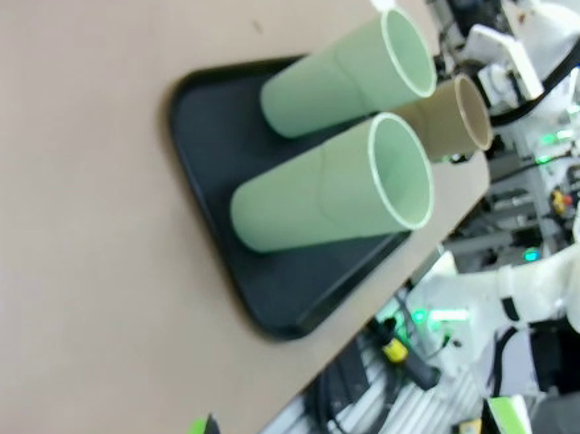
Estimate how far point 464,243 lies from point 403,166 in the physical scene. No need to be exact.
My estimate is 2303 millimetres.
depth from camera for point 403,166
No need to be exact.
I'd estimate 377 millimetres.
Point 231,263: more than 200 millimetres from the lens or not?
yes
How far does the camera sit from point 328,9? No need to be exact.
Depth: 626 millimetres.
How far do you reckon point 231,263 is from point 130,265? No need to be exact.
~90 millimetres
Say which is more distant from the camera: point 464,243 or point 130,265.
I think point 464,243.
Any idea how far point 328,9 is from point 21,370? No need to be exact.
Around 571 millimetres.
